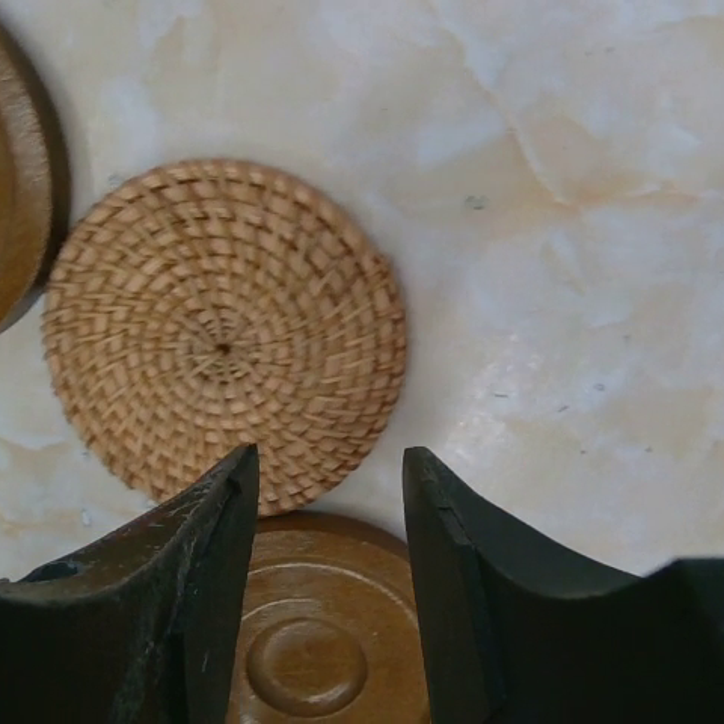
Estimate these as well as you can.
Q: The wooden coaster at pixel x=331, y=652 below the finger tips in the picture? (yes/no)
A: Yes.
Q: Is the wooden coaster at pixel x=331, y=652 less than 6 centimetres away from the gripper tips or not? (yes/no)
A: no
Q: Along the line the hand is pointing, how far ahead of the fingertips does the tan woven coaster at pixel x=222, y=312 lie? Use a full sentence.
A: Only counting the approach direction, the tan woven coaster at pixel x=222, y=312 is forward of the fingertip plane by 0.04 metres.
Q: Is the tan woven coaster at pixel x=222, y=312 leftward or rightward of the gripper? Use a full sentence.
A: In the photo, the tan woven coaster at pixel x=222, y=312 is found to the left of the gripper.
